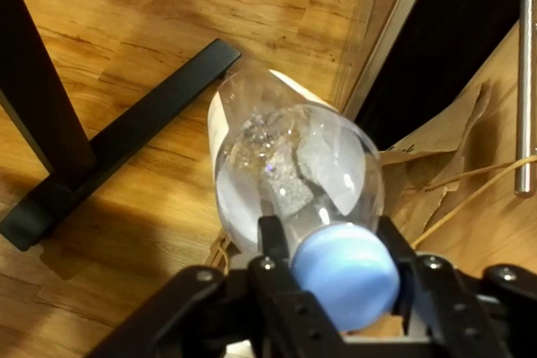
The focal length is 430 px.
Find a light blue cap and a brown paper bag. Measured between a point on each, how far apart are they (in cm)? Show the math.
Light blue cap: pixel (346, 279), depth ~ 13.4 cm
Brown paper bag: pixel (437, 139), depth ~ 42.6 cm
Offset in the image plane ~ 18.0 cm
Depth offset = 42.6 - 13.4 = 29.2 cm
Total distance = sqrt(offset in the image plane**2 + depth offset**2) = sqrt(18.0**2 + 29.2**2) = 34.3 cm
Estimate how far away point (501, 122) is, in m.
0.40
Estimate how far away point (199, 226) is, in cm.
93.5
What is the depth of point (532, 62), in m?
0.33
